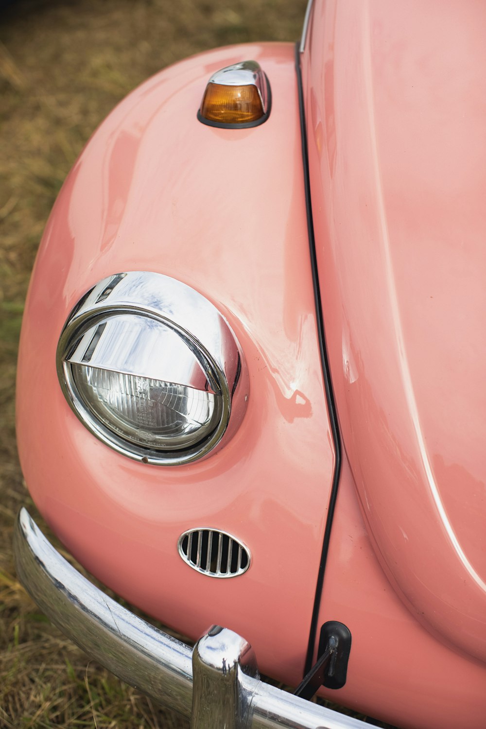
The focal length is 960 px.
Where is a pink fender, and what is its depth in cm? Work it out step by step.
Pixel: (271, 320)
Opposite edges: (176, 66), (202, 631)
Apparent size = √((202 - 176)² + (631 - 66)²) = 566 px
True size ≈ 66.8 cm
Distance = focal length × true size / apparent size = 960 × 66.8 / 566 = 113.3 cm
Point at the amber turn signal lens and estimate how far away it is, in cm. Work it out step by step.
Pixel: (232, 104)
Opposite edges: (202, 103), (262, 106)
Apparent size = √((262 - 202)² + (106 - 103)²) = 60 px
True size ≈ 7.7 cm
Distance = focal length × true size / apparent size = 960 × 7.7 / 60 = 123.2 cm
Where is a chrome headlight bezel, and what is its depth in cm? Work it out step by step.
Pixel: (190, 332)
Opposite edges: (91, 288), (235, 430)
Apparent size = √((235 - 91)² + (430 - 288)²) = 202 px
True size ≈ 22.6 cm
Distance = focal length × true size / apparent size = 960 × 22.6 / 202 = 107.4 cm
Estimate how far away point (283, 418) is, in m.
1.082
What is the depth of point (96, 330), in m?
1.074
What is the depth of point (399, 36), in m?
1.176
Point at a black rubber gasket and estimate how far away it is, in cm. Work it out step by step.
Pixel: (325, 367)
Opposite edges: (295, 47), (308, 668)
Apparent size = √((308 - 295)² + (668 - 47)²) = 621 px
True size ≈ 70.4 cm
Distance = focal length × true size / apparent size = 960 × 70.4 / 621 = 108.8 cm
